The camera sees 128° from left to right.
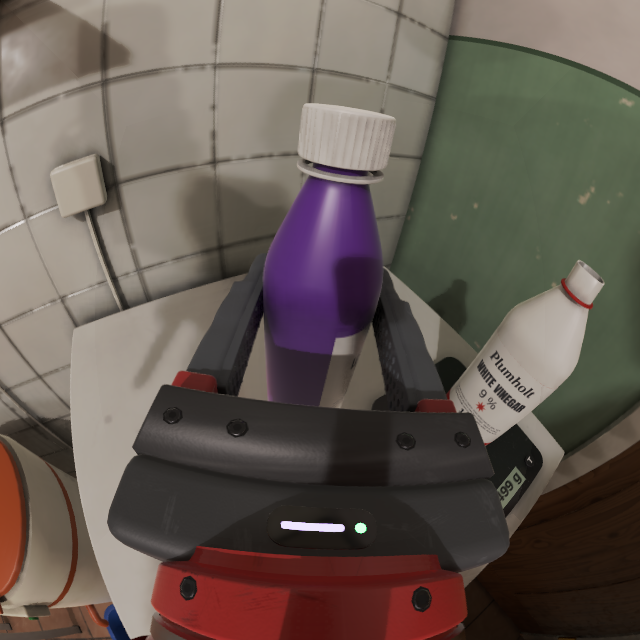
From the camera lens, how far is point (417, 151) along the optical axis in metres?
0.529

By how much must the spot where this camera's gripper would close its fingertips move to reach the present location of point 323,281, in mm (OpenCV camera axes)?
(0, 14, -65)

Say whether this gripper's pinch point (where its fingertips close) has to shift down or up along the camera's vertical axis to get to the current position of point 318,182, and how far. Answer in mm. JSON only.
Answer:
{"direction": "up", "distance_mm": 20}

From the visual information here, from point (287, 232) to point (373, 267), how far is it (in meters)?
0.035

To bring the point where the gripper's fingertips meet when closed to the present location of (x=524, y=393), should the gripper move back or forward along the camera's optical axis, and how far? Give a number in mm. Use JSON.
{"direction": "forward", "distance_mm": 27}

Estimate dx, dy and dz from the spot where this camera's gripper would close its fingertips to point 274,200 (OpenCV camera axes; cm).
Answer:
(-7.9, -17.6, 29.0)

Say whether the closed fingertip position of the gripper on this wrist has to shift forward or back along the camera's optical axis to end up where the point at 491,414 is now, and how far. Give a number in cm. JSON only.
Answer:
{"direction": "forward", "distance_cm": 6.2}

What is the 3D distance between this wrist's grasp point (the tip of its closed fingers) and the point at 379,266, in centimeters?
5.9

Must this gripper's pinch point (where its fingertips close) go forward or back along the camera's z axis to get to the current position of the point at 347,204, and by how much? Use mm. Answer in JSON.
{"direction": "back", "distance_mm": 72}

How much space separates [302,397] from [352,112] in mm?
133

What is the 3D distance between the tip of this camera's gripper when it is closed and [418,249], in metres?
0.569

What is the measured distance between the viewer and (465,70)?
1.171 ft

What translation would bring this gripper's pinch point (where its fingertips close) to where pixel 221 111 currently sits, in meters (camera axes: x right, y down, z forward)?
(-0.137, -0.260, 0.140)

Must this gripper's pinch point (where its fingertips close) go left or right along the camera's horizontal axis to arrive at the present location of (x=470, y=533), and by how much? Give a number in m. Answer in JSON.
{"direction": "right", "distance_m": 0.028}

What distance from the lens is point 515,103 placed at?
31.6 centimetres

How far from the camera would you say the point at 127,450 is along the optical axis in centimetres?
25.4

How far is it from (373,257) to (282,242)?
1.37 inches

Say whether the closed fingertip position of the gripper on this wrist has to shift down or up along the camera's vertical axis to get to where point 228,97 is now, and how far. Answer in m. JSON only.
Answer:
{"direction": "up", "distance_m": 0.277}

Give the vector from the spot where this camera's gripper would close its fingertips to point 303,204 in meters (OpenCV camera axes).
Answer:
(-0.007, -0.014, -0.069)

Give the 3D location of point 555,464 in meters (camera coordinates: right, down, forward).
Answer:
(0.346, 0.212, 0.282)
